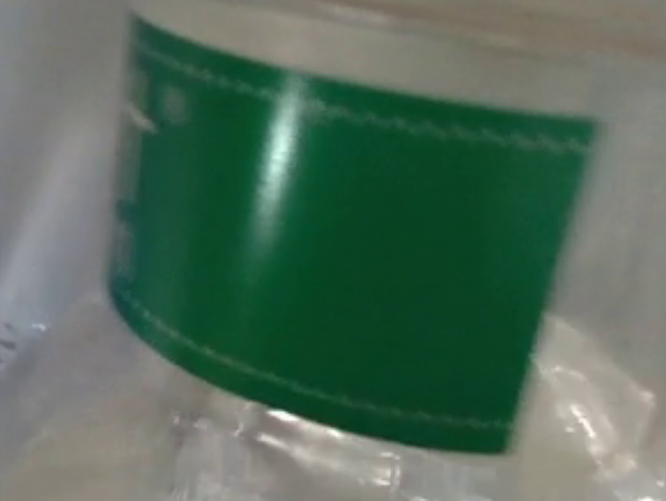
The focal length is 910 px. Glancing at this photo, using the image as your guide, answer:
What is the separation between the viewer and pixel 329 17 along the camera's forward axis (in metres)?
0.07

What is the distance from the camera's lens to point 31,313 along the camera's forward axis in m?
0.12

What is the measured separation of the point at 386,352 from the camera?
7.4cm

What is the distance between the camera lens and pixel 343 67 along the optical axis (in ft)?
0.23

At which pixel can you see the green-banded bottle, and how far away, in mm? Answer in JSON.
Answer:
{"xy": [352, 244], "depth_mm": 71}

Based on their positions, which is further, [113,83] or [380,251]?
[113,83]

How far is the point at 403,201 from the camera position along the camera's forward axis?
0.07m

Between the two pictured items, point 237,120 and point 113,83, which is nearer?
point 237,120

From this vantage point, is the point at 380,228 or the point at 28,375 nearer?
the point at 380,228

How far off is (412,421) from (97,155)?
4.9cm

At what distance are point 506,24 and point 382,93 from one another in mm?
13

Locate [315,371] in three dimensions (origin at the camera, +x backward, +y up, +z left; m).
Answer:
(-0.075, -0.010, 0.002)

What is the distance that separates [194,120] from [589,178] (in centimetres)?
3.3

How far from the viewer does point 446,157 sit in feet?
0.23

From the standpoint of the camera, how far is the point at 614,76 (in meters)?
0.07

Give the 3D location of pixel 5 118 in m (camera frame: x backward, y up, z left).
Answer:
(-0.104, 0.016, 0.039)

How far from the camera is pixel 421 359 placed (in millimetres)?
74
